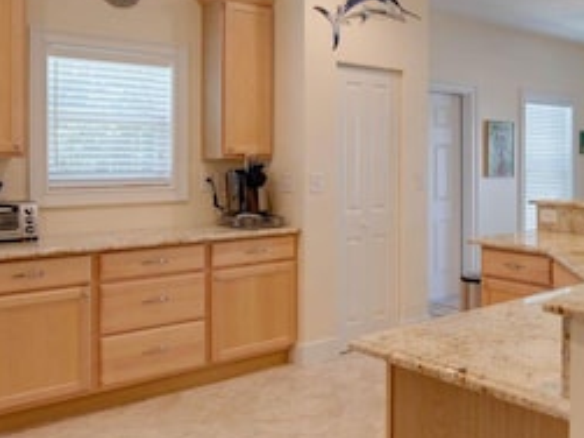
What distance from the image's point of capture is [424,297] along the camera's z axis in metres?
5.04

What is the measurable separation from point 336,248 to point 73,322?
1598 millimetres

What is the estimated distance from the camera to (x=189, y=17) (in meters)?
4.55

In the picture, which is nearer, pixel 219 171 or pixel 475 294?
pixel 475 294

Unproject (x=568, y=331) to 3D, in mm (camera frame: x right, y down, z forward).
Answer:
(492, 205, 1126)

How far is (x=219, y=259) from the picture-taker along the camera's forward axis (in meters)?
4.20

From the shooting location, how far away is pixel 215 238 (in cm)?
415

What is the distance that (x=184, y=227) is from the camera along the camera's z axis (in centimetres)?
463

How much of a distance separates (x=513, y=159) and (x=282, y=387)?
3.43m

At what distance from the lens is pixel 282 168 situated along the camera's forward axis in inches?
178

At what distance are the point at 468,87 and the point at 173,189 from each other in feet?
9.31

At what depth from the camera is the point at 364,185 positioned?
15.5 ft

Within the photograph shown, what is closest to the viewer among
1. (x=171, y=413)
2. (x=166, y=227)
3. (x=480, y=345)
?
(x=480, y=345)

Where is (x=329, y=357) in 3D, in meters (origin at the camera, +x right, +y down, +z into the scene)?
(0.28, 0.90, 4.54)

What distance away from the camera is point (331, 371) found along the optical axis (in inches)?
170

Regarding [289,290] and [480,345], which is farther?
[289,290]

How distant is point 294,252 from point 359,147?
0.87m

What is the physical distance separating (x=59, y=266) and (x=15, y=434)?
32.4 inches

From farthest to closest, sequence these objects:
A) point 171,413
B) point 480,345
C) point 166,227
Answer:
point 166,227 → point 171,413 → point 480,345

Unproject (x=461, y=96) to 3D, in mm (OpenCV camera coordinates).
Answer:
(1573, -1136, 5953)

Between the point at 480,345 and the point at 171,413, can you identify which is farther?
the point at 171,413

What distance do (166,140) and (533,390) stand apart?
364 centimetres

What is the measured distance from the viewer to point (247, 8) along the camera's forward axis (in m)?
4.41
